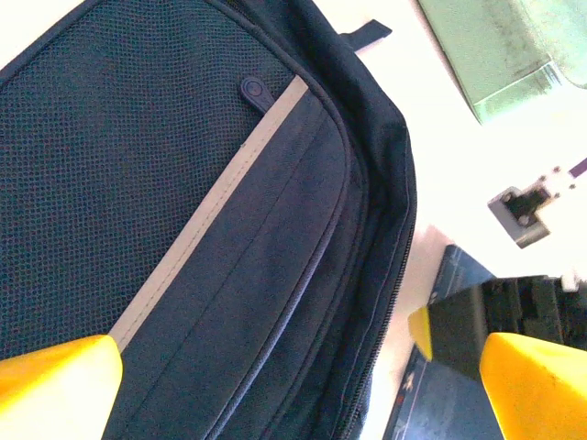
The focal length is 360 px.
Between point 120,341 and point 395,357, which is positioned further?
point 395,357

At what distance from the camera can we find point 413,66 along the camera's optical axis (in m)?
0.378

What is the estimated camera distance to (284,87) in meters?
0.205

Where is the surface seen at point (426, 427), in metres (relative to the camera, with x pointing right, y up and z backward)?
(0.109, -0.170, -0.292)

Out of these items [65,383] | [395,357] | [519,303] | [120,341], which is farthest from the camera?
[395,357]

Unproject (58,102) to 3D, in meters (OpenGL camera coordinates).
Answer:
(-0.104, 0.052, -0.158)

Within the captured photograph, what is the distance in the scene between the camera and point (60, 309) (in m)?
0.144

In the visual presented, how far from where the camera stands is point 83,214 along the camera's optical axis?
6.07 inches

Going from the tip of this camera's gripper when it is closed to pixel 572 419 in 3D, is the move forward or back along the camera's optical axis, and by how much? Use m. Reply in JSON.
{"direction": "back", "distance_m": 0.029}

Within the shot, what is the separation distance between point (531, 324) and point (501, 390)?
0.143m

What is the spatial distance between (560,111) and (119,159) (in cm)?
41.7

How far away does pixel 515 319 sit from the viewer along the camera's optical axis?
0.203 metres

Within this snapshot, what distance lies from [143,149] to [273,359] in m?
0.122

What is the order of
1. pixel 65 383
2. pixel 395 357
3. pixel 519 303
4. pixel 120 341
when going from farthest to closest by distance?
pixel 395 357 > pixel 519 303 > pixel 120 341 > pixel 65 383

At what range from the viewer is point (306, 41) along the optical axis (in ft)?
0.736

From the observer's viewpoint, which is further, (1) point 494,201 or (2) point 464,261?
(2) point 464,261

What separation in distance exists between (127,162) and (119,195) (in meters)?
0.016

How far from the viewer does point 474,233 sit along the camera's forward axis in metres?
0.371

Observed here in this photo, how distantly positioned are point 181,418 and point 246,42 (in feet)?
0.633

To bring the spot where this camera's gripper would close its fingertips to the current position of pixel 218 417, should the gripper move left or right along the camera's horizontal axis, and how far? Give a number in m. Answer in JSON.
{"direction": "left", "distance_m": 0.034}

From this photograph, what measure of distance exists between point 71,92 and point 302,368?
0.567 feet

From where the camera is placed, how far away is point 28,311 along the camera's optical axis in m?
0.140

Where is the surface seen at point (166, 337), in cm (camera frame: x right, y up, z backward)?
(-5.5, -5.1, -15.5)

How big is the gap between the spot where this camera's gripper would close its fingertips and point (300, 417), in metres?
0.120

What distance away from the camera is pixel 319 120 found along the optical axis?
0.207 m

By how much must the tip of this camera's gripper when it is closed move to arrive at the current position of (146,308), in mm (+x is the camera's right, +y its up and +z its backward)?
(-65, -4, -62)

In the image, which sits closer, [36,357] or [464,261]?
[36,357]
